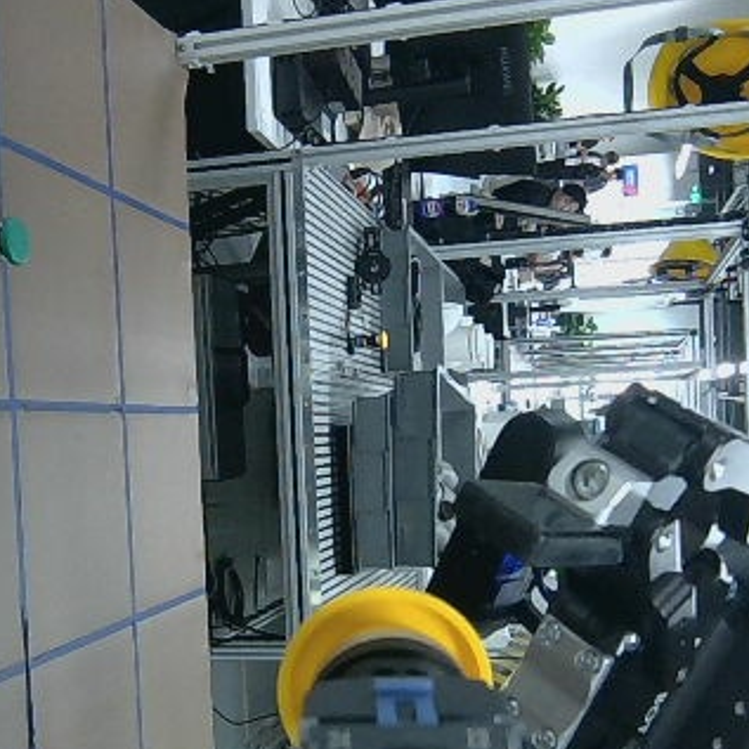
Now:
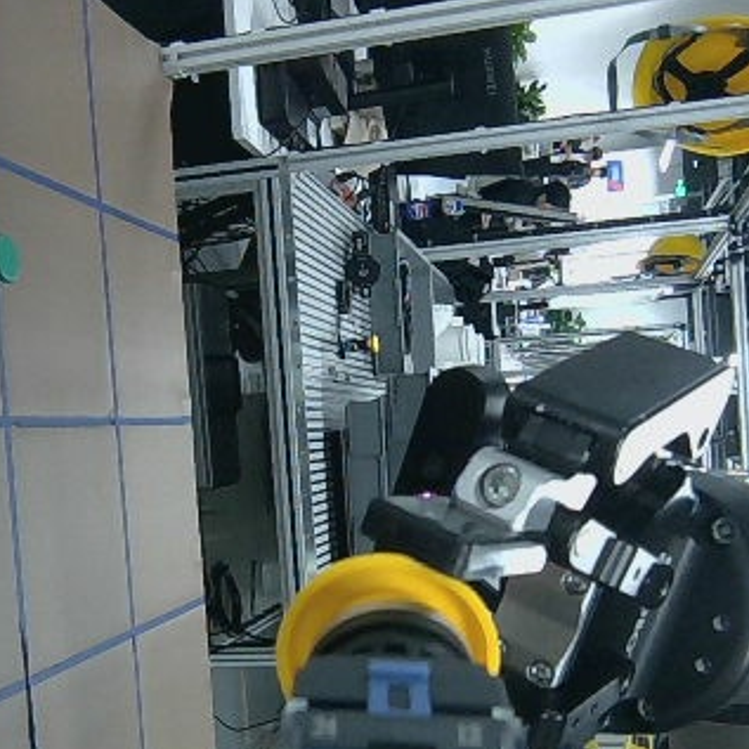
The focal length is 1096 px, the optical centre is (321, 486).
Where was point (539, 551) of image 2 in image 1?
moved
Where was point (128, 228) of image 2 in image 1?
[140, 216]
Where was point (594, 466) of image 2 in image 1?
moved
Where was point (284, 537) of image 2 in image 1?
[288, 533]
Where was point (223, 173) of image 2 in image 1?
[236, 165]
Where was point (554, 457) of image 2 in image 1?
moved
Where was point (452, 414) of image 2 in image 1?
moved
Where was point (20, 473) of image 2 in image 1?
[25, 456]
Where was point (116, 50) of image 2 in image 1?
[133, 38]
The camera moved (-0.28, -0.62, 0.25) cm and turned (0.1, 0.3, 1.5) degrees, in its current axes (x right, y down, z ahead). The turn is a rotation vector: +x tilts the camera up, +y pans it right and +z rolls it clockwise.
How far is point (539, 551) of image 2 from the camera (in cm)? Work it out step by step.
In image 1: it moved, so can't triangulate
Depth ~ 22.5 cm
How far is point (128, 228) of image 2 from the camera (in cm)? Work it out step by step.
In image 1: (140, 216)
Lens distortion: small
Without the rotation = (140, 216) rotated by (-0.1, -0.3, -1.5) degrees = (127, 223)
Shift in y = 223 - 228 = -5 px, too small to triangulate
Depth ~ 128.4 cm
